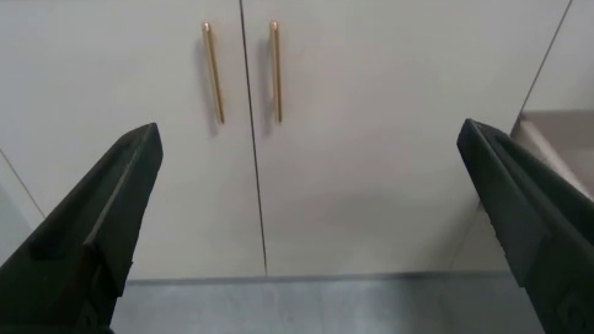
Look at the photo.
Input: Where along the depth axis is pixel (x=538, y=62), counting from the camera? No need to be exact.
Output: 55cm.
Input: Where along the depth axis is pixel (x=379, y=104), counting from the camera? No need to be exact.
Output: 58cm.
Input: From where the camera stands, is pixel (x=582, y=73) or pixel (x=353, y=285) closer?
Output: Pixel (x=582, y=73).
Input: What's the z-distance of pixel (x=170, y=302) from the camera? No need to be exact.
Output: 94cm.
